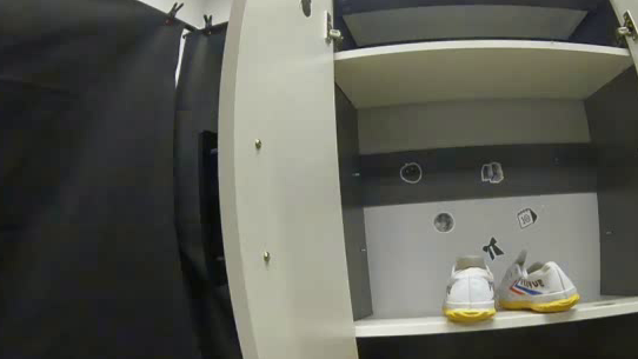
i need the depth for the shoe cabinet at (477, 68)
54.5 centimeters

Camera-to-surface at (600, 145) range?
56.2 centimeters

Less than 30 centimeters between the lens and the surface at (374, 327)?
no

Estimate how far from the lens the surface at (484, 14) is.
59.8 centimeters

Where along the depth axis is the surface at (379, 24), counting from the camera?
66.4 centimeters

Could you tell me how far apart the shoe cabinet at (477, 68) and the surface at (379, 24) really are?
22.6 centimeters

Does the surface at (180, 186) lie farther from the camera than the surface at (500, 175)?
yes

